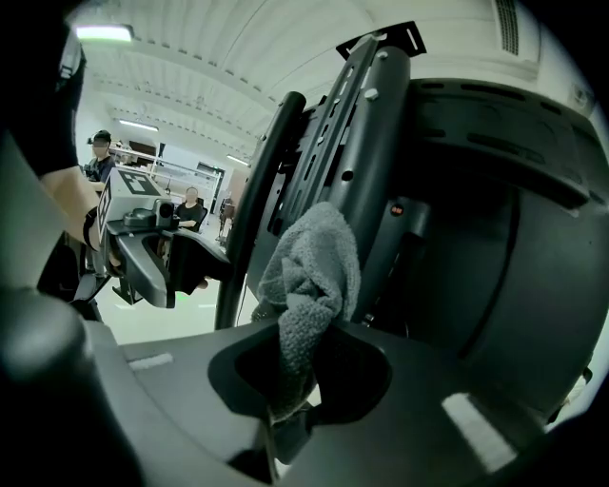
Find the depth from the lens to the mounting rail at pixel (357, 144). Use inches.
4

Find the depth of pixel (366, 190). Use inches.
4

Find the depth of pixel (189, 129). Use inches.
109

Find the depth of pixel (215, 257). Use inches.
6

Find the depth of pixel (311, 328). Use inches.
3

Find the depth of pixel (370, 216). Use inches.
4

